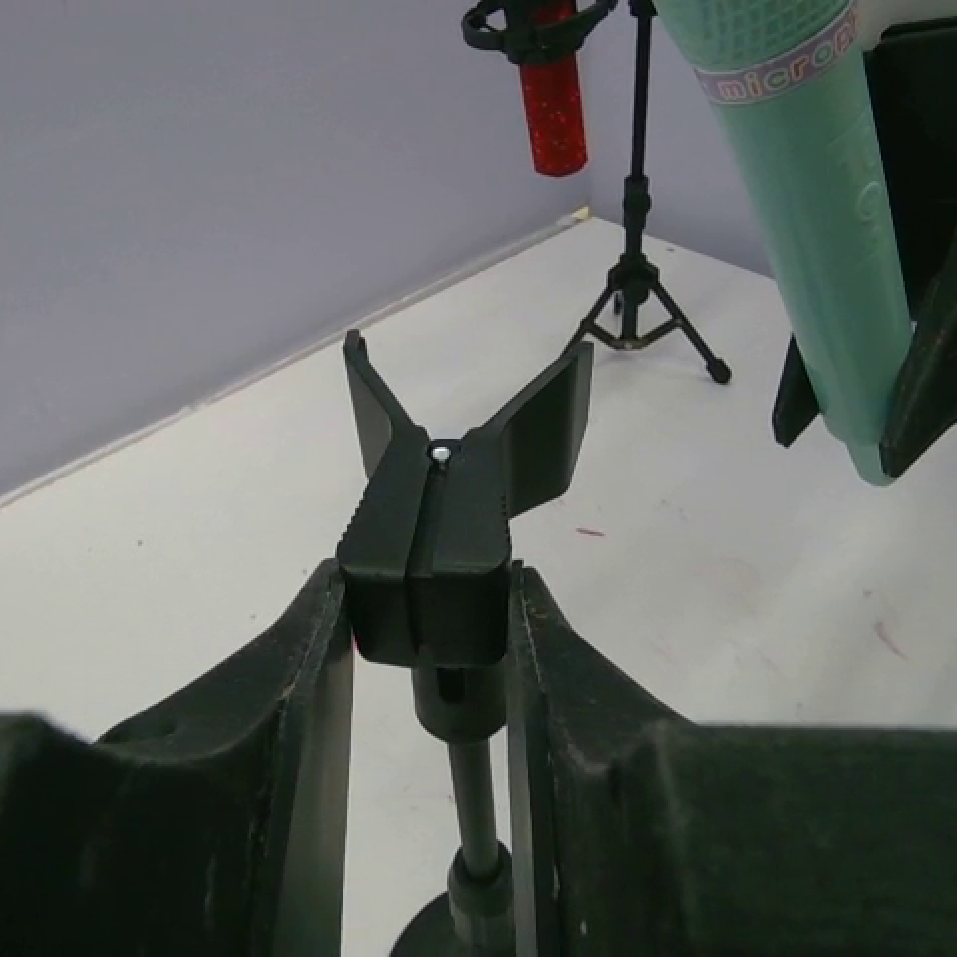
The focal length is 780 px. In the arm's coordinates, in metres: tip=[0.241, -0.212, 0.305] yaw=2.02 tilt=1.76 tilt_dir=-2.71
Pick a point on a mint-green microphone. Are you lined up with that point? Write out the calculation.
Mint-green microphone: at (778, 64)
Spot straight below the gripper: (438, 586)
Gap right in the picture ~ 0.081 m
Gap up in the picture ~ 0.091 m
Picture right, in the arm's axes = (cos(yaw), sin(yaw)) = (cos(2.02), sin(2.02)) = (-0.434, 0.901)
Picture up, in the arm's axes = (-sin(yaw), cos(yaw)) = (-0.901, -0.434)
Move = gap right * picture right + gap up * picture up = 0.081 * (-0.434, 0.901) + 0.091 * (-0.901, -0.434) = (-0.117, 0.033) m
New position = tip + move = (0.241, -0.212) + (-0.117, 0.033) = (0.124, -0.179) m
Distance to move = sqrt((-0.117)**2 + 0.033**2) = 0.122 m
Lined up (within 0.02 m)? 0.122 >= 0.02, so no
